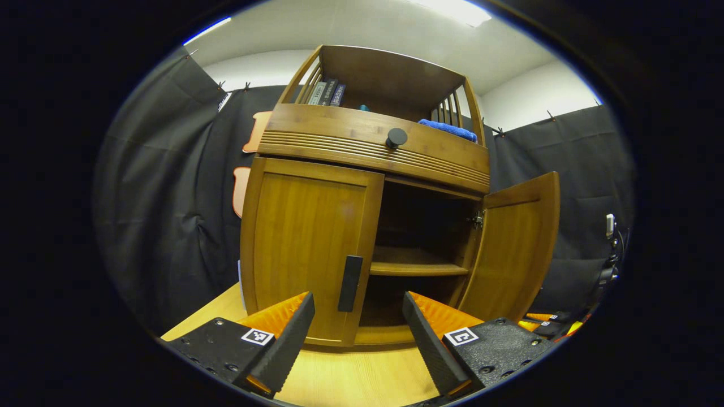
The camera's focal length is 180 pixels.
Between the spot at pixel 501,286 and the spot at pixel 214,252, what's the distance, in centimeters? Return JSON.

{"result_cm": 128.4}

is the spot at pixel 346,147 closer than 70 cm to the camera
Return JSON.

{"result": true}

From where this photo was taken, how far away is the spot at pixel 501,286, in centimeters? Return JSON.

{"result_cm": 26.3}

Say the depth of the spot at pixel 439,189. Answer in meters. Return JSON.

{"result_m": 0.379}

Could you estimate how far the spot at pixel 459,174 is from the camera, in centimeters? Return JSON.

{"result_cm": 36.8}

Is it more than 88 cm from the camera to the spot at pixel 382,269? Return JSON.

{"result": false}

